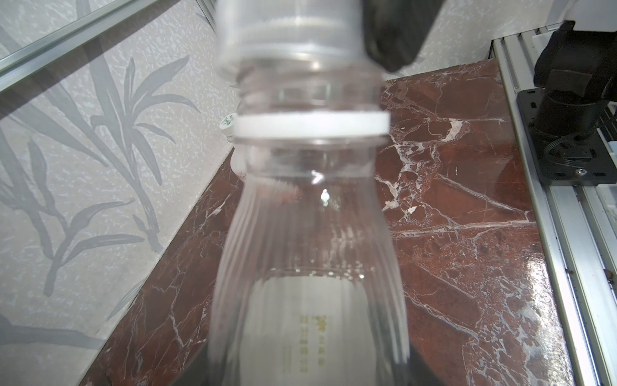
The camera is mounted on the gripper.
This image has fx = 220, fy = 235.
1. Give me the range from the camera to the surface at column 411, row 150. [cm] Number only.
43.3
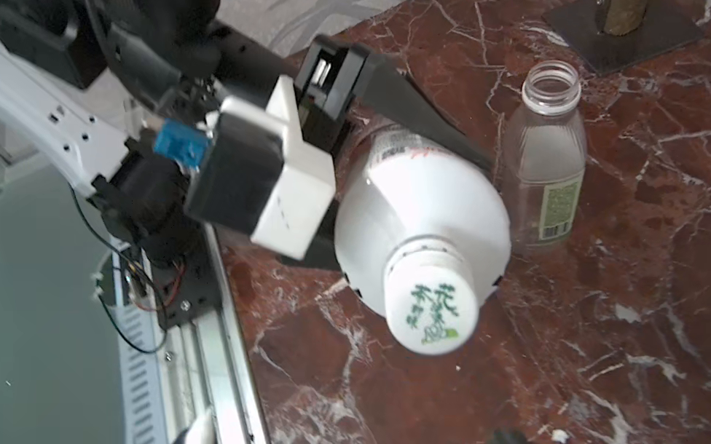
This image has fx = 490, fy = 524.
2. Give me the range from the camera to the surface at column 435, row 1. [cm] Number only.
75.4
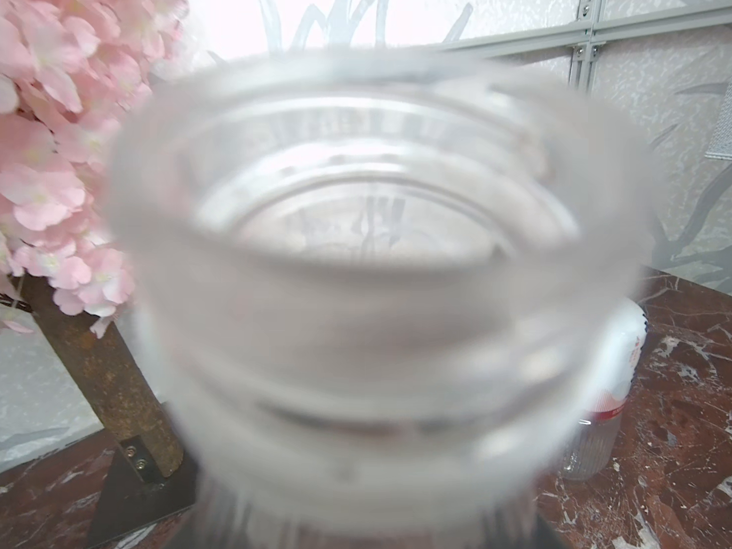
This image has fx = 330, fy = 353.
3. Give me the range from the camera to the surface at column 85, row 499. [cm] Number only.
40.4
